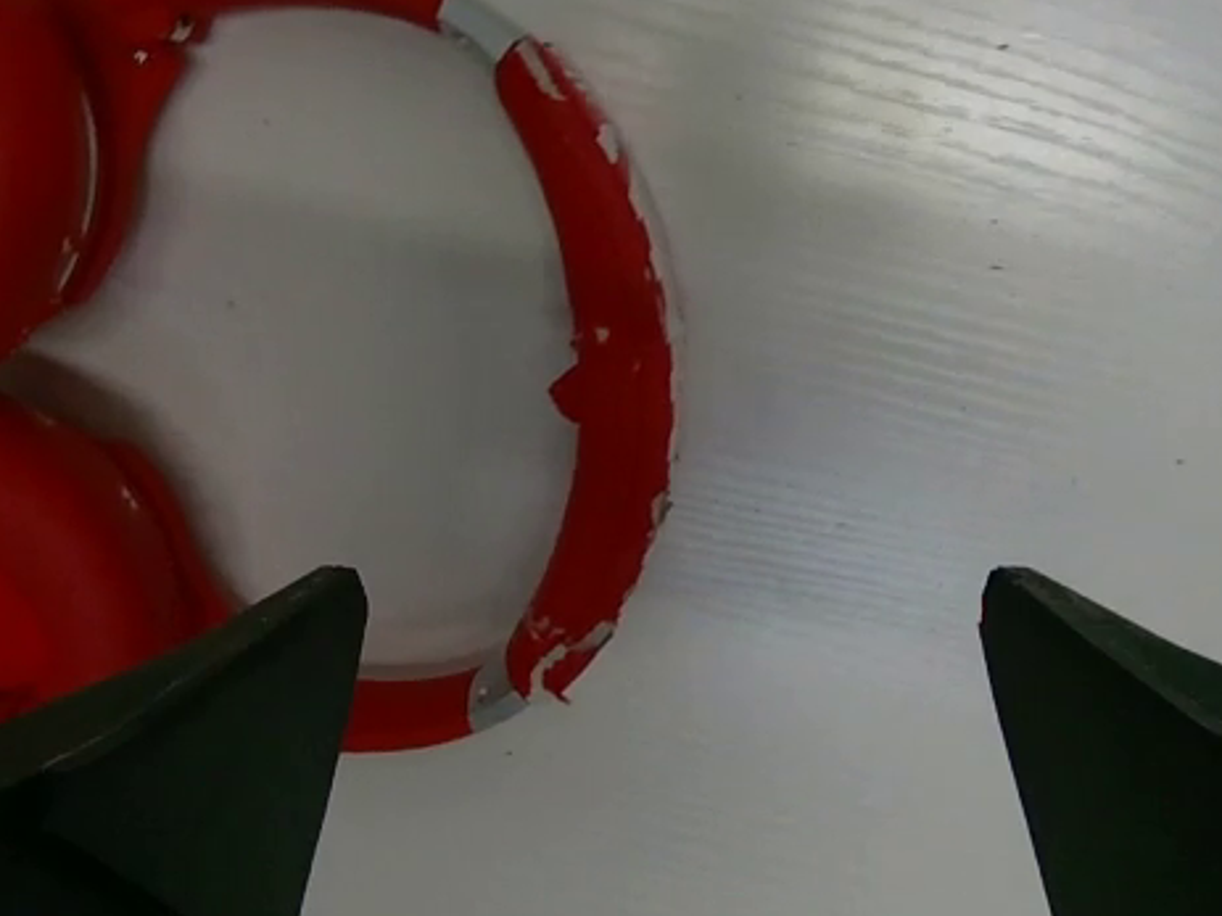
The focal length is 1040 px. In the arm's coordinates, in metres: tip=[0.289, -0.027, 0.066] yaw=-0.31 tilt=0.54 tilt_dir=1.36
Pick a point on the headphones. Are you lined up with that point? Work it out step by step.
Headphones: pixel (17, 560)
Going straight down, the gripper lands at: (695, 418)
Offset right in the picture ~ -0.130 m
Offset up in the picture ~ -0.017 m
Picture right, in the arm's axes = (cos(yaw), sin(yaw)) = (cos(-0.31), sin(-0.31)) = (0.952, -0.305)
Picture up, in the arm's axes = (-sin(yaw), cos(yaw)) = (0.305, 0.952)
Move = offset right * picture right + offset up * picture up = -0.130 * (0.952, -0.305) + (-0.017) * (0.305, 0.952) = (-0.129, 0.023) m
Target = tip + move = (0.289, -0.027) + (-0.129, 0.023) = (0.160, -0.004) m
Length of the move = sqrt((-0.129)**2 + 0.023**2) = 0.131 m
Lined up (within 0.02 m)? 0.131 >= 0.02, so no
